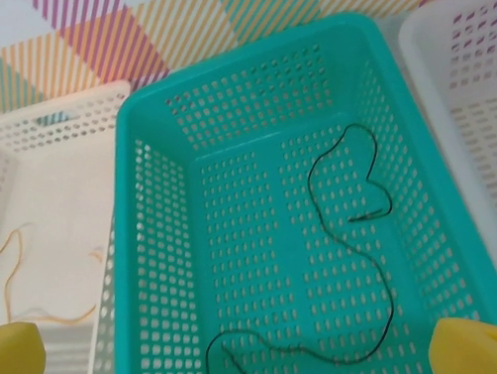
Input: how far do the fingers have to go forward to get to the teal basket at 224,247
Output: Still 0.274 meters.
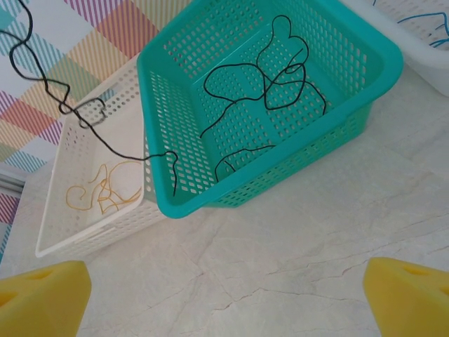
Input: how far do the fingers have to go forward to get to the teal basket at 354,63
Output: Still 0.225 meters.
